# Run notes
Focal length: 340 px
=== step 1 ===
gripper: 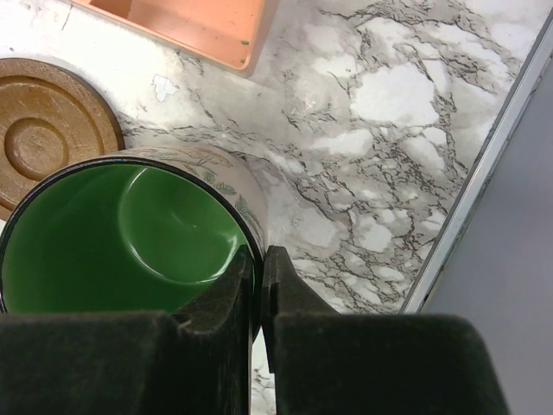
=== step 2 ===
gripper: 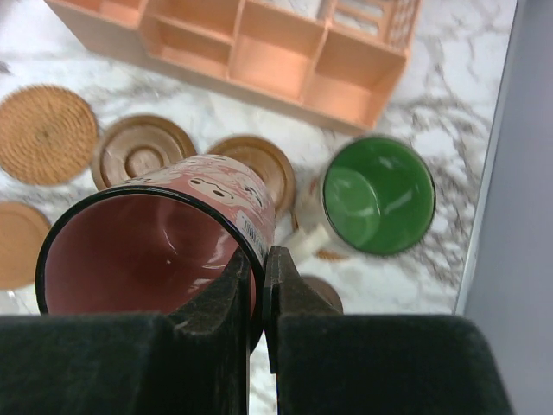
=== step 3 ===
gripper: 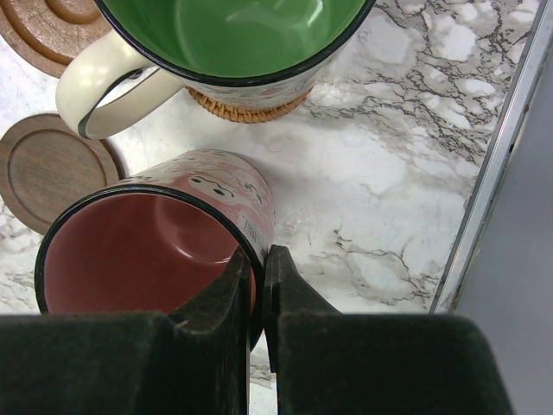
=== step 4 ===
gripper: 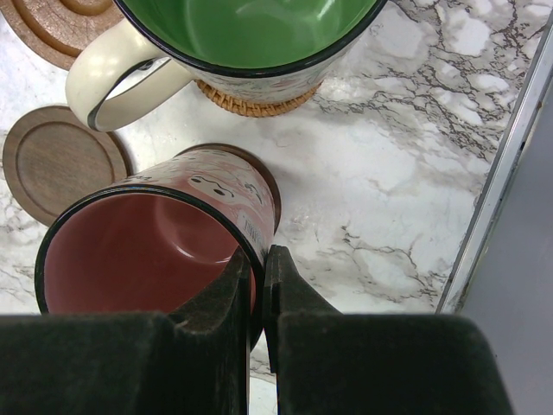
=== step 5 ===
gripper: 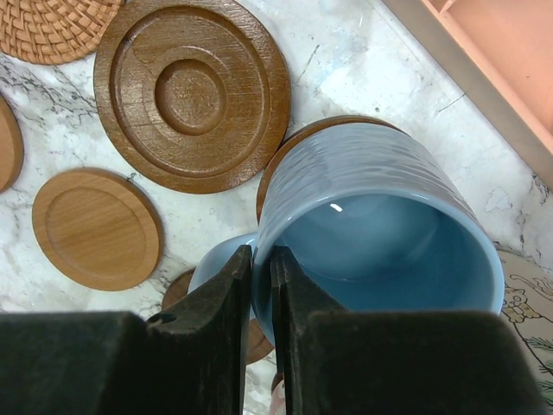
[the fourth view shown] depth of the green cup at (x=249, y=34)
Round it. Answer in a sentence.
The camera is separated from the green cup at (x=249, y=34) by 21 cm.
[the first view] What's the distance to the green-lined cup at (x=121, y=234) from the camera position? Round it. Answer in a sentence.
The scene depth at the green-lined cup at (x=121, y=234) is 18 cm.
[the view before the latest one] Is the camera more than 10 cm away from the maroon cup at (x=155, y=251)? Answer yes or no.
Yes.
